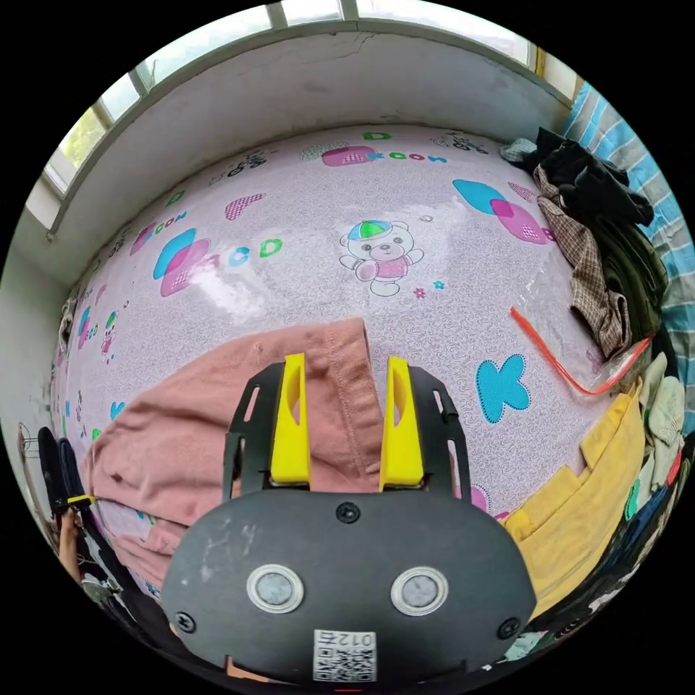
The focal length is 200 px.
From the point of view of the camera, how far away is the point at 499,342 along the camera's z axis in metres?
0.356

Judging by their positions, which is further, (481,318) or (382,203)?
(382,203)

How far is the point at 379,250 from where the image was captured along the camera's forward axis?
43.2 cm

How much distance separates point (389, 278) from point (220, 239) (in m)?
0.533

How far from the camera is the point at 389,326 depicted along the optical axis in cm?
38.3

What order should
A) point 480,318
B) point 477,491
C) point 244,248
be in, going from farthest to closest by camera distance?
point 244,248, point 480,318, point 477,491

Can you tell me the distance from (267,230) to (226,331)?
0.307 m

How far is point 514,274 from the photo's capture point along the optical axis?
0.395 meters

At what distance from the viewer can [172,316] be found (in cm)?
44.7

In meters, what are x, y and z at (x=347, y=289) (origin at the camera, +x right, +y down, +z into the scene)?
(-0.008, -0.138, 0.411)

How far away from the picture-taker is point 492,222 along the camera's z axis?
443mm

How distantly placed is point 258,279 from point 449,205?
1.892ft

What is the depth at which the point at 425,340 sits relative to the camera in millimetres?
371

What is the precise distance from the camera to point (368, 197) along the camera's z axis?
19.26 inches

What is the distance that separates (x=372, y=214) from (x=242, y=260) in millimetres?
363

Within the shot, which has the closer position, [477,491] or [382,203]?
[477,491]

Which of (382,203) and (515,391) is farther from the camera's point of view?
(382,203)

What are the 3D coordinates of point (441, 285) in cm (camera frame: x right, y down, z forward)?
(19.3, -15.0, 39.8)

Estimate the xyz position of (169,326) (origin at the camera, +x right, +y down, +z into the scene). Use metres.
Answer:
(-0.510, -0.082, 0.439)

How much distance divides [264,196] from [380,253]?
0.489m

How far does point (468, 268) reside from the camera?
1.330 feet

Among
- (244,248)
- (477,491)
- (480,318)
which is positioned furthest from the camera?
(244,248)

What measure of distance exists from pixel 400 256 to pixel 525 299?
0.326m
